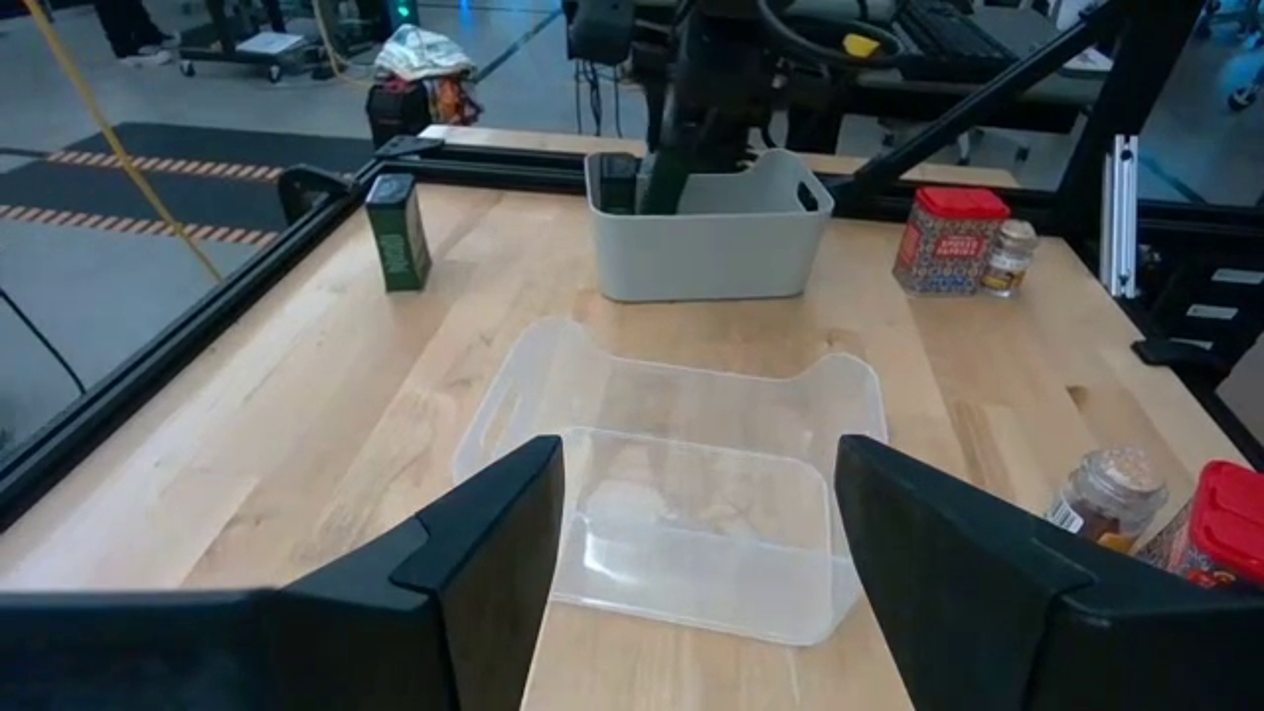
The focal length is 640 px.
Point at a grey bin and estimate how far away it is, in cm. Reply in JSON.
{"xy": [725, 249], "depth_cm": 50.5}
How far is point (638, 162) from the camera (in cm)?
54.4
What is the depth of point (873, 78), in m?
0.863
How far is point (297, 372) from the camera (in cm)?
45.1
